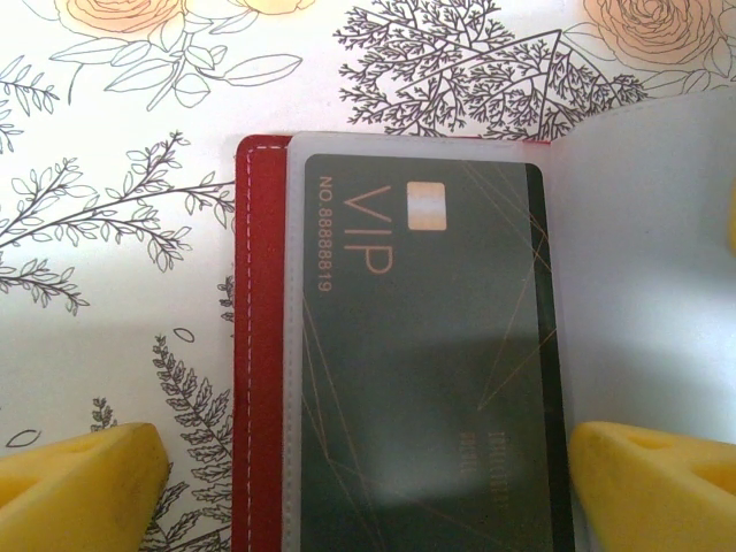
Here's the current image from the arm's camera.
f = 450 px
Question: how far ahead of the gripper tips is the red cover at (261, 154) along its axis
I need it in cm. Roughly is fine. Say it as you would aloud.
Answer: three centimetres

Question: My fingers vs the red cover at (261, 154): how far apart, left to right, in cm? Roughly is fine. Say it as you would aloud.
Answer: left by three centimetres

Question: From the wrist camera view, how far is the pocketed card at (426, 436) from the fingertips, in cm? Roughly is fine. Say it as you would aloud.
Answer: one centimetre

